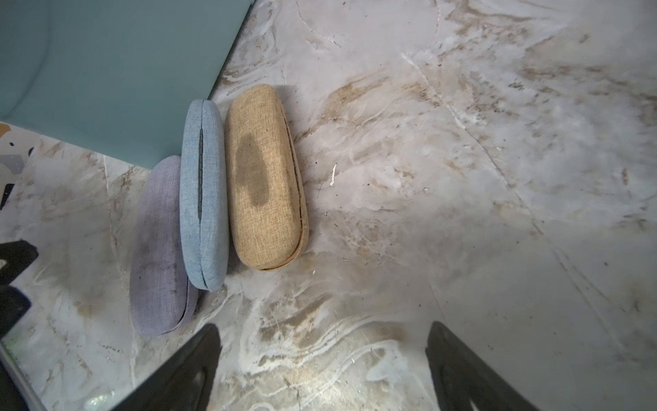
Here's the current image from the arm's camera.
Input: In gripper coordinates, how is the light blue case @ (204, 194) offset from the fingertips?
Output: 0.091 meters left / 0.016 meters up / 0.095 meters forward
Input: do i go right to grab the tan case @ (268, 211)?
Output: No
Input: Gripper-frame vertical error to the tan case @ (268, 211)?
Output: 0.006 meters up
Input: Depth of the tan case @ (268, 211) from the viewer?
Output: ~0.172 meters
